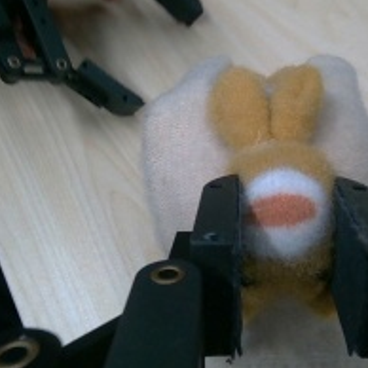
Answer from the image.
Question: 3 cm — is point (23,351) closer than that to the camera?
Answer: no

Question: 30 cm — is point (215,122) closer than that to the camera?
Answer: yes

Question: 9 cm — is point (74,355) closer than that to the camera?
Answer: yes

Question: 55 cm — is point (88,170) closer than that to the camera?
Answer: yes

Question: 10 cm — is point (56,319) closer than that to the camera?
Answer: no

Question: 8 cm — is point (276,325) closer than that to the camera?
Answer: no

